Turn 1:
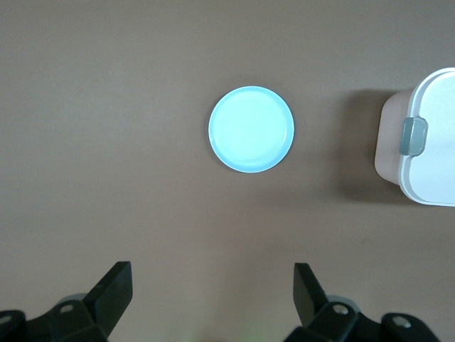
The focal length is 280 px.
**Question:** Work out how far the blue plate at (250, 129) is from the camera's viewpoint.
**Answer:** Approximately 0.611 meters.

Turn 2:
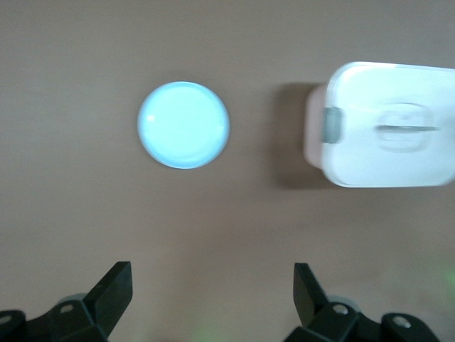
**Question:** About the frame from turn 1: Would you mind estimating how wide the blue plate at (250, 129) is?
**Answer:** Approximately 0.187 meters.

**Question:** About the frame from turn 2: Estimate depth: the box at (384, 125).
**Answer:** Approximately 0.535 meters.

